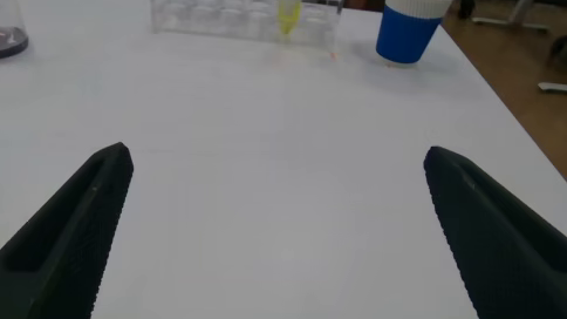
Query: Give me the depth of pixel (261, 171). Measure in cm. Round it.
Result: About 33 cm.
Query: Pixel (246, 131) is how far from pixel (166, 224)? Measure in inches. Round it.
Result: They're about 5 in apart.
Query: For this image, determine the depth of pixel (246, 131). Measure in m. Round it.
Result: I'd say 0.36 m.
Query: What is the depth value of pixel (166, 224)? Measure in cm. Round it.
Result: Looks like 27 cm.
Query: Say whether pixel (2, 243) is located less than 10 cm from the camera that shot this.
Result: no
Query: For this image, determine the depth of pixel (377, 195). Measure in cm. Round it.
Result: Estimated at 33 cm.
